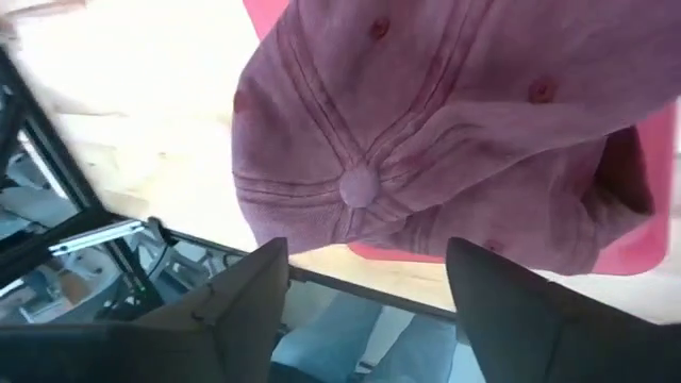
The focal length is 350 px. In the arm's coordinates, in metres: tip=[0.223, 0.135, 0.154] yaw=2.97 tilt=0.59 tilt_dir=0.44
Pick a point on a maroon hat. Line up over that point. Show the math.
Maroon hat: at (426, 128)
Going straight down, the gripper lands at: (406, 195)
Error right in the image ≈ 0.001 m
Error up in the image ≈ 0.025 m
Image right, in the arm's axes = (cos(yaw), sin(yaw)) = (cos(2.97), sin(2.97)) = (-0.985, 0.171)
Image up, in the arm's axes = (-sin(yaw), cos(yaw)) = (-0.171, -0.985)
Move = error right · image right + error up · image up = 0.001 · (-0.985, 0.171) + 0.025 · (-0.171, -0.985) = (-0.005, -0.024) m
Goal = tip + move = (0.223, 0.135) + (-0.005, -0.024) = (0.218, 0.111) m
Distance to move = √((-0.005)² + (-0.024)²) = 0.025 m
Lined up already (within 0.02 m)? 0.025 ≥ 0.02, so no
